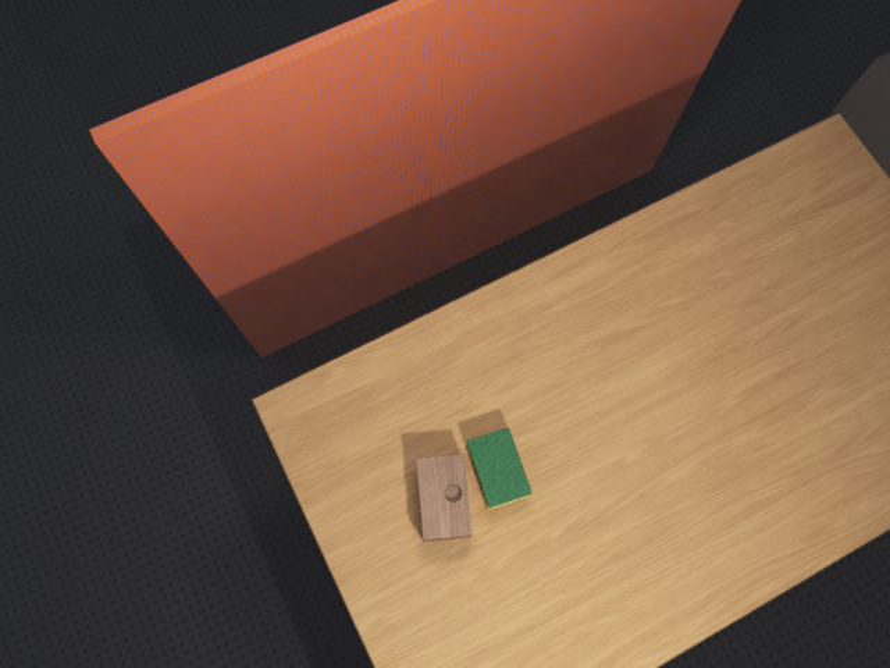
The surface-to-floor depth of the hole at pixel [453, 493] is 0.4 inches.
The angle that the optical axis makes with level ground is 72°.
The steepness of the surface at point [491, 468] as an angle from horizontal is 0°.
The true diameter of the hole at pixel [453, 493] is 0.9 inches.
